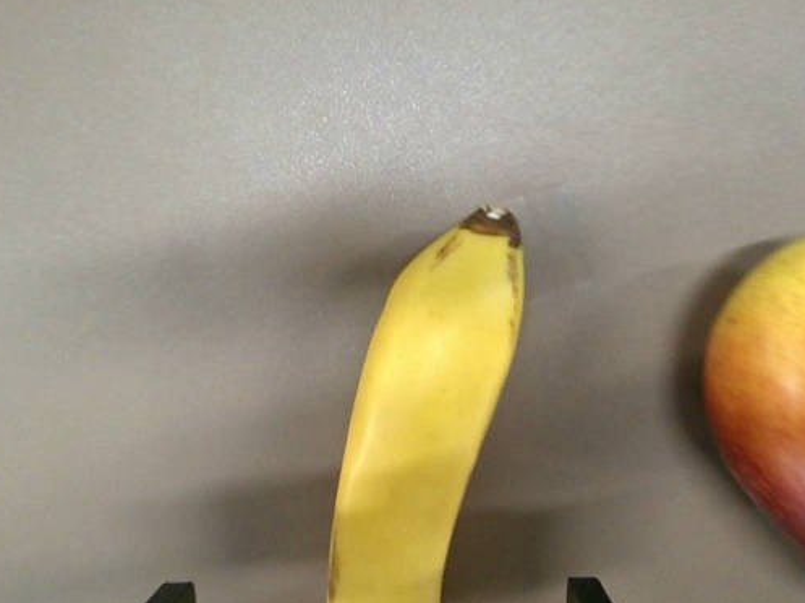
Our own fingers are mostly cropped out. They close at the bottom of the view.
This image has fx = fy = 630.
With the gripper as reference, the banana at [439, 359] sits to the right.
